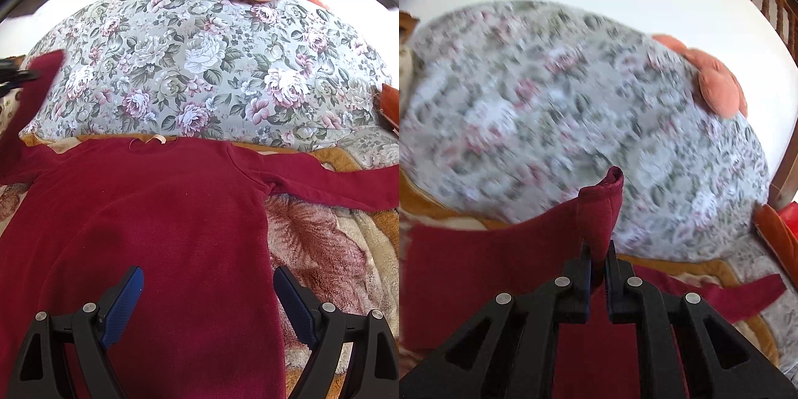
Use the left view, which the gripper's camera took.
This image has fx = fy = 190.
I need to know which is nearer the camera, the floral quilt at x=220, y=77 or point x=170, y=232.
Point x=170, y=232
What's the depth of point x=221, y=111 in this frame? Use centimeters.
Roughly 44 centimeters
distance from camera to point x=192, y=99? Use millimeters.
Roughly 443 millimeters
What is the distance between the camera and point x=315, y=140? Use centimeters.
Roughly 39 centimeters
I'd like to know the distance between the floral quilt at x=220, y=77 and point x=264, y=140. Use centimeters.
Roughly 20 centimeters
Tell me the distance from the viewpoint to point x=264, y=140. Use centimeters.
Roughly 43 centimeters
